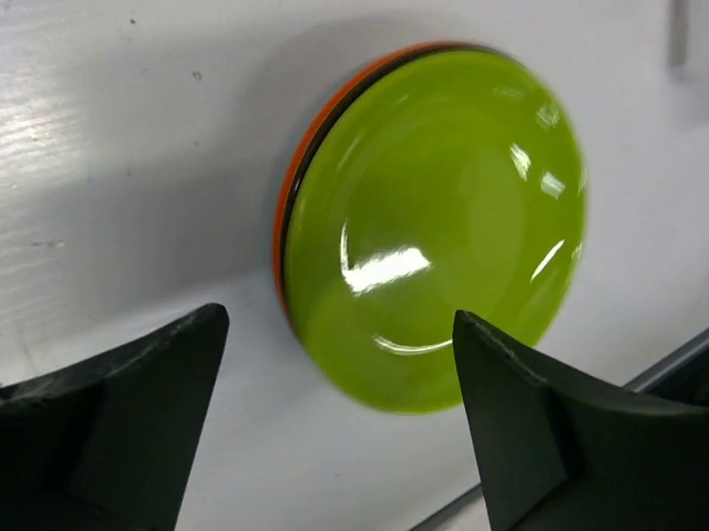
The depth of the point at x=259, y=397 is 19.5 centimeters.
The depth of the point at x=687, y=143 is 29.0 centimeters.
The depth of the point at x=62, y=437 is 6.9 centimeters.
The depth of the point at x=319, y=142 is 14.9 centimeters.
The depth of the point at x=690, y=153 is 29.5 centimeters.
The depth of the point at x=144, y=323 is 16.3 centimeters.
